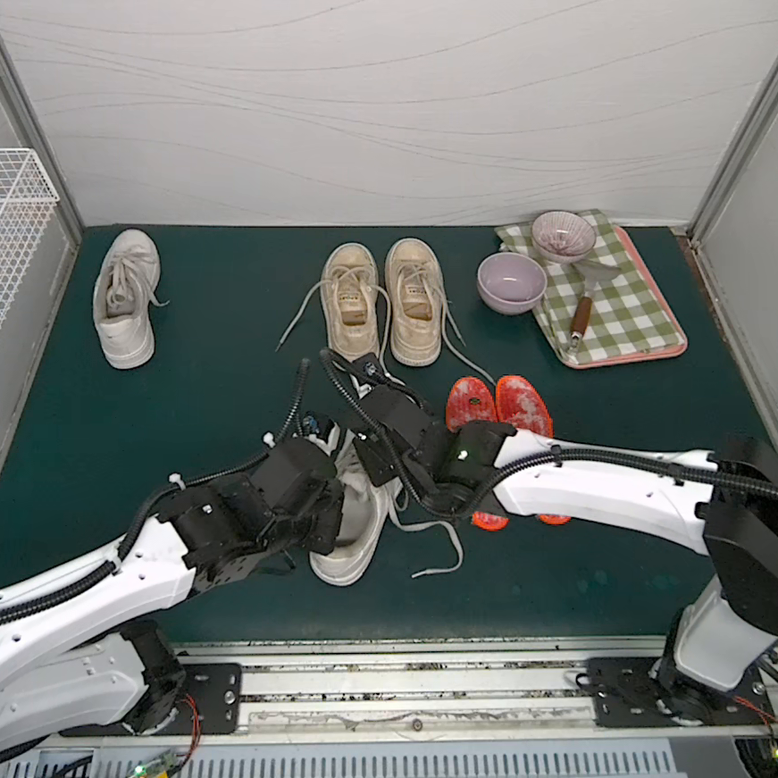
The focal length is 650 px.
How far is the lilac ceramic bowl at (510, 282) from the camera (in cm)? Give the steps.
Physical size ≈ 12.5 cm
Opposite edges: (472, 282), (547, 282)
Size in the image = 547 - 472 = 75 px
Distance from the camera = focal length × physical size / size in the image = 650 × 12.5 / 75 = 108.3 cm
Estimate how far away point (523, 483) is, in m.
0.557
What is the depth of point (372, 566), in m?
0.843
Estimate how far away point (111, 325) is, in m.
0.971
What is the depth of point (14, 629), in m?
0.452
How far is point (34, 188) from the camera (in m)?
0.774
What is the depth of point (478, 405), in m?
0.995
